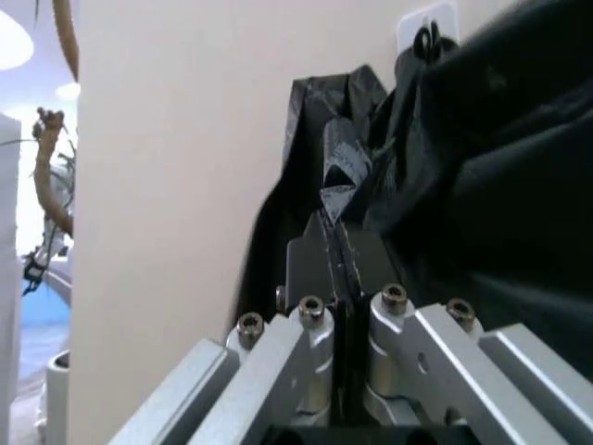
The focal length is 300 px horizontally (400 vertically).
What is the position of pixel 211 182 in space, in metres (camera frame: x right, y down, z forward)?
(-0.100, -0.040, 0.374)

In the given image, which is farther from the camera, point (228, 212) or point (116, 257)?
point (116, 257)

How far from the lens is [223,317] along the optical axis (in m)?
0.35

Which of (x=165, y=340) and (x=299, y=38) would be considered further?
(x=165, y=340)

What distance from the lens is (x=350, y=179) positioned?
0.448 ft

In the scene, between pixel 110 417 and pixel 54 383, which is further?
pixel 54 383

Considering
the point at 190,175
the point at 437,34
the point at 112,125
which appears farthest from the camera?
the point at 112,125

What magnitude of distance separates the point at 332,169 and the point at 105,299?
0.45m

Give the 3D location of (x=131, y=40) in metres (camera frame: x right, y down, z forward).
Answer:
(-0.249, -0.213, 0.464)

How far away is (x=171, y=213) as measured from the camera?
0.40 meters

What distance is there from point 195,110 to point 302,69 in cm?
15.3

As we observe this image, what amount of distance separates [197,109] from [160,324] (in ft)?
0.71

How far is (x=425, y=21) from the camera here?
0.874 ft

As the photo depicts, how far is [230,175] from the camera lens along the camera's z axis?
0.36 metres

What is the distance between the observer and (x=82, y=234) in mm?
498

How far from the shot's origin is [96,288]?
471 mm

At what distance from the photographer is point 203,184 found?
1.247 ft

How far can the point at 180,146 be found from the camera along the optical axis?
0.40 m

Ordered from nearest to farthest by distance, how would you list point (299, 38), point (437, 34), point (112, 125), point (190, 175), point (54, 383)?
point (437, 34) < point (299, 38) < point (190, 175) < point (112, 125) < point (54, 383)

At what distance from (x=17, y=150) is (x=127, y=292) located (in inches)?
30.65

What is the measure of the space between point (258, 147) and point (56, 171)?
0.90 meters

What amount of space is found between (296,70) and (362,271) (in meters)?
0.26

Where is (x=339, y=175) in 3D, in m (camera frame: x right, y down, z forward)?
(0.021, -0.017, 0.138)
